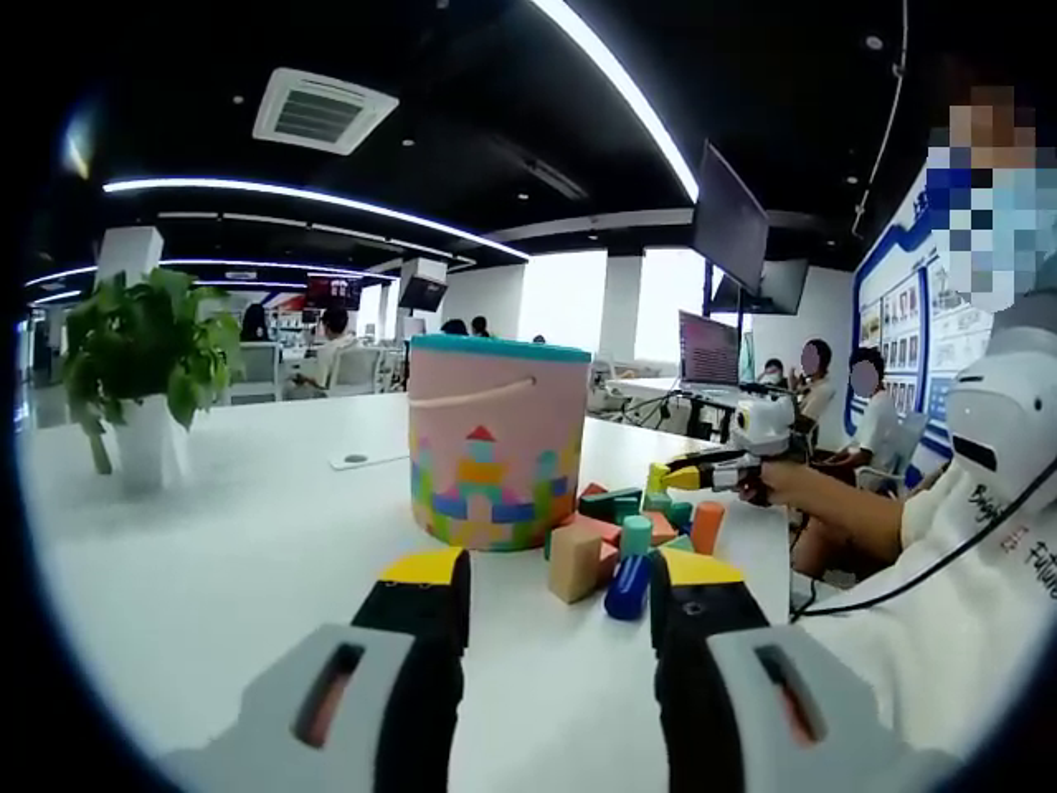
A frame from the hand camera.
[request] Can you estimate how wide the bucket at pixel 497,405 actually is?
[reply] 17.1 cm
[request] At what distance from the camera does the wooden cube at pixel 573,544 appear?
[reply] 24.5 cm
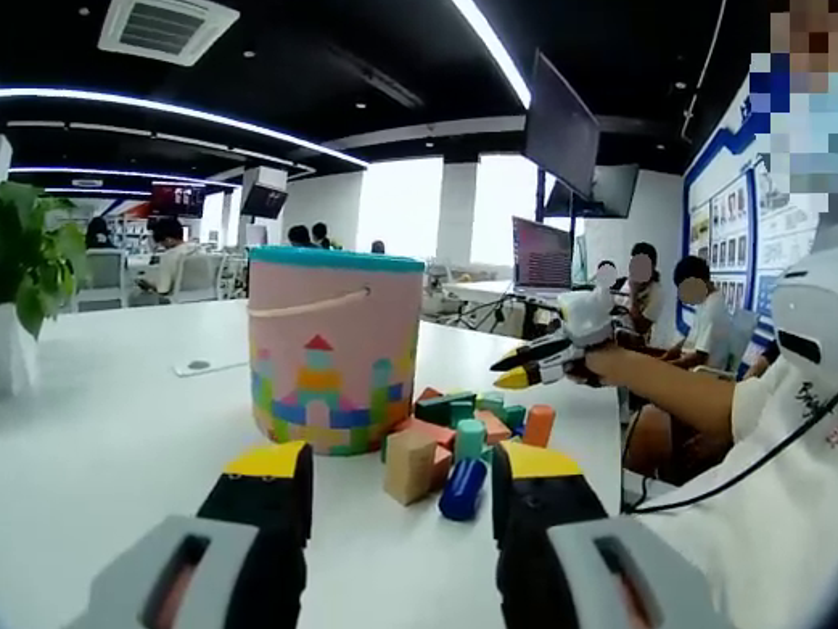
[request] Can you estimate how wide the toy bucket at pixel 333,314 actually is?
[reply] 17.0 cm
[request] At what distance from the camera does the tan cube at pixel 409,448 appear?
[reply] 24.4 cm
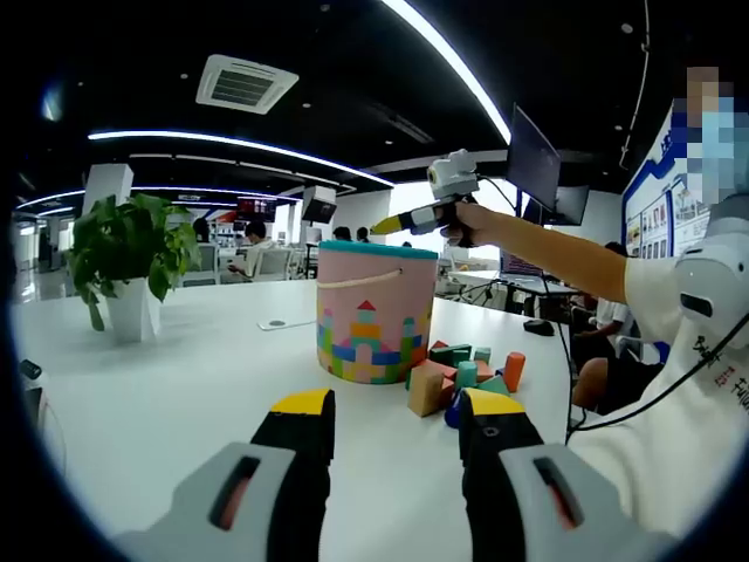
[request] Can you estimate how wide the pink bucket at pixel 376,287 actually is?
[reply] 17.0 cm
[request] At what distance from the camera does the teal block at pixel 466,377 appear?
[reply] 32.0 cm
